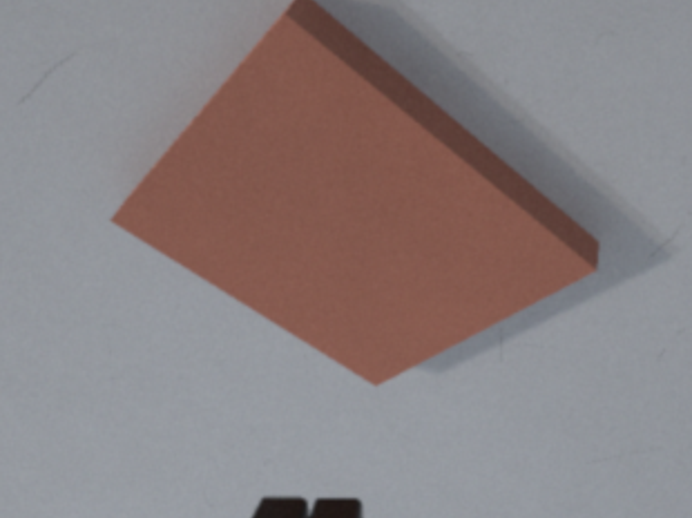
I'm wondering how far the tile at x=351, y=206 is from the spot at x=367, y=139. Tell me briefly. The distance is about 0.016 m.
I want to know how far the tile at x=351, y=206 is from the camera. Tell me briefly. Maybe 0.132 m.
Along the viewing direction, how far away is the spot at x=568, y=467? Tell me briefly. It's about 0.193 m away.
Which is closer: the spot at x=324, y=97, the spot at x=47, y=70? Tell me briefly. The spot at x=324, y=97 is closest.
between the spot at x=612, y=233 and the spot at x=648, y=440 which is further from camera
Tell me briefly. Probably the spot at x=648, y=440.
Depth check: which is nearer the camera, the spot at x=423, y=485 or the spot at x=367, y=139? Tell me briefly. The spot at x=367, y=139 is closest.
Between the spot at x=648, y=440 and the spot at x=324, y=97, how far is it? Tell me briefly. Approximately 0.118 m.
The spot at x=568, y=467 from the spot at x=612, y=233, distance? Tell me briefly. 0.089 m
